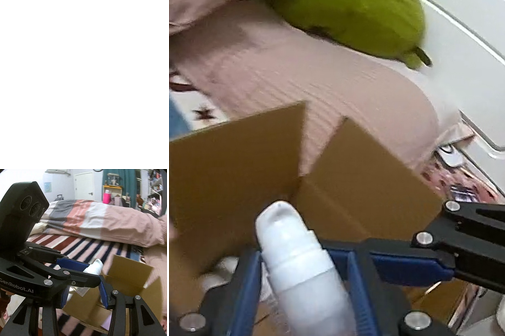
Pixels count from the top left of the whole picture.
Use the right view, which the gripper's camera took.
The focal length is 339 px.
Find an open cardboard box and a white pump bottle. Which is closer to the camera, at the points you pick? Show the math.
Open cardboard box: pixel (250, 172), depth ≈ 25.2 cm
White pump bottle: pixel (300, 271), depth ≈ 11.1 cm
Comparison: 11.1 < 25.2
Answer: white pump bottle
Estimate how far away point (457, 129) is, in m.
0.646
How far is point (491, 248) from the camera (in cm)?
12.4
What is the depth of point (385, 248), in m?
0.130
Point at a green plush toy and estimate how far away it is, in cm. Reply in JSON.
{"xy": [354, 2], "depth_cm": 56.3}
